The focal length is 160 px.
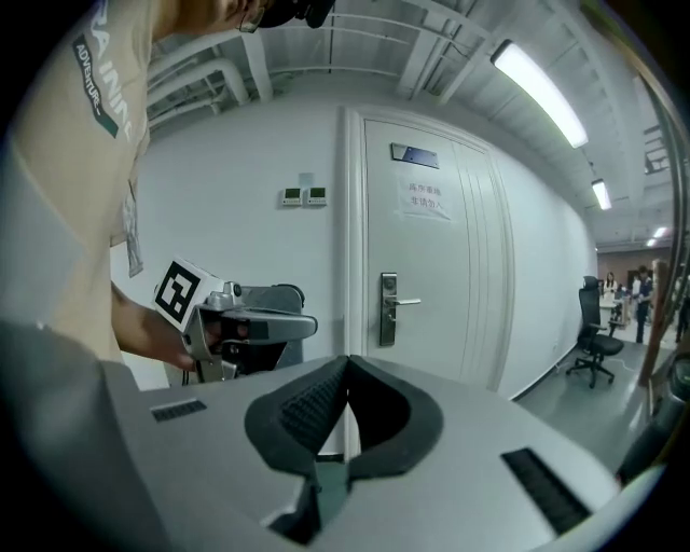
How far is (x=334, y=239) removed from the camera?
70.9 centimetres

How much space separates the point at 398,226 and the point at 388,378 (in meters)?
0.77

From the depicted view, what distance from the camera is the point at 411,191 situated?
75.5 cm

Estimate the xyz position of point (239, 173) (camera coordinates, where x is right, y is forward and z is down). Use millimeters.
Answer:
(-563, 663, -534)

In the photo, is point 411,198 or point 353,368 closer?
point 353,368

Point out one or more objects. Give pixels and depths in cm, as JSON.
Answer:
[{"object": "paper notice", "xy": [425, 201], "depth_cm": 76.2}]

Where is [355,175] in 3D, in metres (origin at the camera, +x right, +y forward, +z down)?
(0.031, 0.712, -0.490)

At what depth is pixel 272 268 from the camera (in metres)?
0.68

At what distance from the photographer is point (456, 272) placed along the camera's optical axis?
779mm

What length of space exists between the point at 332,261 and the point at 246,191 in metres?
0.56

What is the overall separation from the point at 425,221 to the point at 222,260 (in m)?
1.01

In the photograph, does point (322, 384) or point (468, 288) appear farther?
point (468, 288)

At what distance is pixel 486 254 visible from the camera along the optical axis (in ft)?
2.62

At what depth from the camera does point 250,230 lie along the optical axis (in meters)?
0.67

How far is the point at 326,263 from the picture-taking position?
27.77 inches

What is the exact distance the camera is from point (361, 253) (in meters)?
0.72

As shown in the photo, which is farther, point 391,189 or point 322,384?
point 391,189

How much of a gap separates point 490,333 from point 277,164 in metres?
1.56
